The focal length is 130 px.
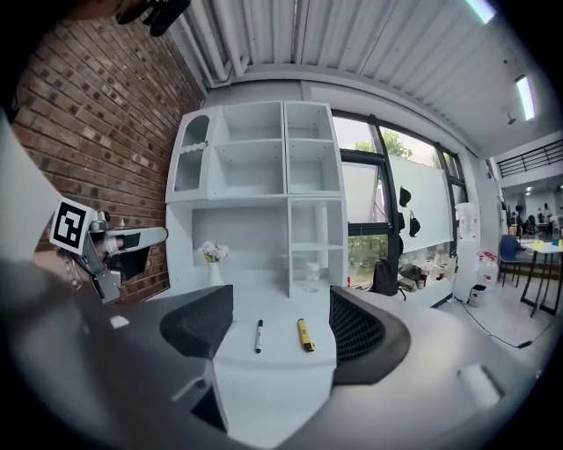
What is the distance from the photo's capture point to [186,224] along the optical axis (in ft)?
2.617

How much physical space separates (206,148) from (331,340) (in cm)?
99.8

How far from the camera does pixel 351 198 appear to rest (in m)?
1.360

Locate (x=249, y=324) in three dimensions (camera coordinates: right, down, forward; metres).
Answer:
(-0.112, 0.368, 0.401)

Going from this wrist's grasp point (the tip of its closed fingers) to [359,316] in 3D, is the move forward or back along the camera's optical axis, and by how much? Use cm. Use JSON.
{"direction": "back", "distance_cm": 5.4}

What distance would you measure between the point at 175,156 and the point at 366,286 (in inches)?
76.44

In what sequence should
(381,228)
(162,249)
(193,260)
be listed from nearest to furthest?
(162,249) → (193,260) → (381,228)

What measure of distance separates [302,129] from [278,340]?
4.040 feet

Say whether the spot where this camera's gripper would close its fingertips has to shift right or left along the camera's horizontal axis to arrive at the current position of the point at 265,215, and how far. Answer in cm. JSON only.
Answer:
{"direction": "left", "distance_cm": 10.2}

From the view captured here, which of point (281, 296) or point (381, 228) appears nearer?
point (281, 296)

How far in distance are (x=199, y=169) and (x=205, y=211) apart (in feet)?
1.237

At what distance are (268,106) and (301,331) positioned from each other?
1149 millimetres

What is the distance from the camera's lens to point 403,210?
4.206ft

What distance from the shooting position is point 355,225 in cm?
123.3

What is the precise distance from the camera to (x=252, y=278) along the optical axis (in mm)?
822

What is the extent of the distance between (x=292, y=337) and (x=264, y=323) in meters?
0.118

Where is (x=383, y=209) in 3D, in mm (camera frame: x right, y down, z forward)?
(1223, -152, 1339)

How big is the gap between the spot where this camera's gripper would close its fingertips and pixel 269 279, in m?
0.785

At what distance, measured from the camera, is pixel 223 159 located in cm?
78.6

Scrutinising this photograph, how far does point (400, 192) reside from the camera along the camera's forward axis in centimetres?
129.1

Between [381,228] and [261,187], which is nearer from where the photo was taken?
[261,187]

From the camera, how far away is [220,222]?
91.7 centimetres

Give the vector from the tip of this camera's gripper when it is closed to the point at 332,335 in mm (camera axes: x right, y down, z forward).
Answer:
(170, 306, 224)

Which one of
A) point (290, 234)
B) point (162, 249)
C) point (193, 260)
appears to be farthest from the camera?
point (193, 260)

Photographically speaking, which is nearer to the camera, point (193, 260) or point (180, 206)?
point (180, 206)

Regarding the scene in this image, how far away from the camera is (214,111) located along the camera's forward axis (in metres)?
0.635

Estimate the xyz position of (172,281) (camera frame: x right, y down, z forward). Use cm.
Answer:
(-63.9, 35.2, 62.1)
